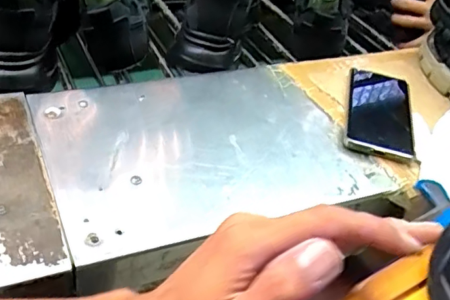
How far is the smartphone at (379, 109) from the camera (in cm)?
58.5
